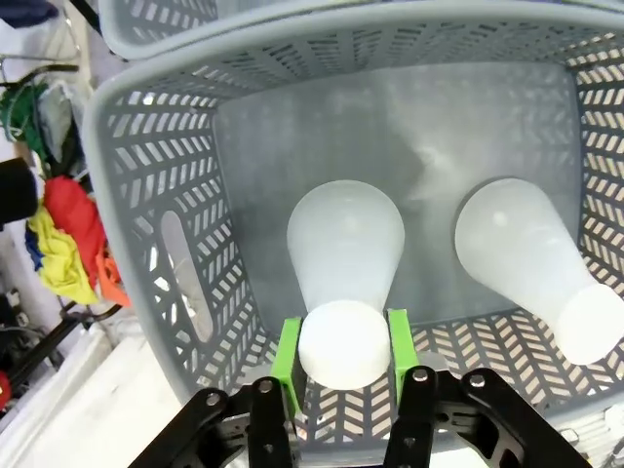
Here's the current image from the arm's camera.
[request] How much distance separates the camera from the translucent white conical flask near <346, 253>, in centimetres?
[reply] 18 centimetres
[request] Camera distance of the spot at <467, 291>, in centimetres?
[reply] 27 centimetres
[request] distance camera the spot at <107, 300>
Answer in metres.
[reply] 1.30 metres
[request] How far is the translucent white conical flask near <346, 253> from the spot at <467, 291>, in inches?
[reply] 6 inches
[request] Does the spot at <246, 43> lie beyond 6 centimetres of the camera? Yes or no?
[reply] yes
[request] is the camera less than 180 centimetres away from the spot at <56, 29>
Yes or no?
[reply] yes
